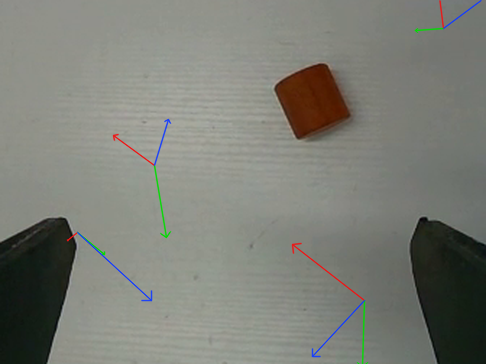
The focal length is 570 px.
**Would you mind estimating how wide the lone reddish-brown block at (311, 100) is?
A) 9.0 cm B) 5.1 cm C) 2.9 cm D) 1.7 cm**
C

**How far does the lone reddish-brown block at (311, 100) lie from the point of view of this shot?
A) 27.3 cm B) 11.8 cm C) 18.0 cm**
A

